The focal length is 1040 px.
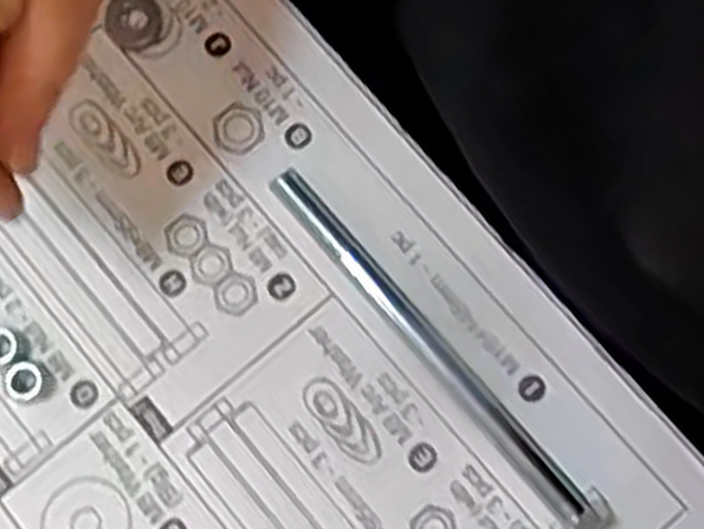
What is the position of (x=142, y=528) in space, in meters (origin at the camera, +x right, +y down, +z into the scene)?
(-0.067, 0.084, 0.332)

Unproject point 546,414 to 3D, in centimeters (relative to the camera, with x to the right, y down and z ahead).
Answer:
(6.3, 4.9, 33.8)

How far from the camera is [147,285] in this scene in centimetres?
34.7

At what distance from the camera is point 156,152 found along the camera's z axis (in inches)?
13.95

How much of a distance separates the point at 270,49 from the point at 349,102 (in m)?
0.034

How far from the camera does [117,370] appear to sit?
1.122ft

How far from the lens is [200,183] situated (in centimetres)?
35.2

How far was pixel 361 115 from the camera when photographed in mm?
359

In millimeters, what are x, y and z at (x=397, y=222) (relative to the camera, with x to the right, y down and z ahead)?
(16, -14, 351)

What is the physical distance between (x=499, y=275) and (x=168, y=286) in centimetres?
11.1

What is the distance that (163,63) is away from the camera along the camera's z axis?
1.179 feet

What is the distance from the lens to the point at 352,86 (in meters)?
0.361

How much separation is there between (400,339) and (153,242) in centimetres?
8.9

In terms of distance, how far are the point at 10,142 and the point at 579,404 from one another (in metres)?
0.193

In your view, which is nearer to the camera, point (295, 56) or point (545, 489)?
point (545, 489)

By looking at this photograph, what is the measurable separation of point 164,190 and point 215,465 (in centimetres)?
9.4

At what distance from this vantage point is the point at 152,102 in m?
0.357

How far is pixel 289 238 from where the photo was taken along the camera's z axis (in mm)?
350

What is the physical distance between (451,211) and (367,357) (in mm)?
58
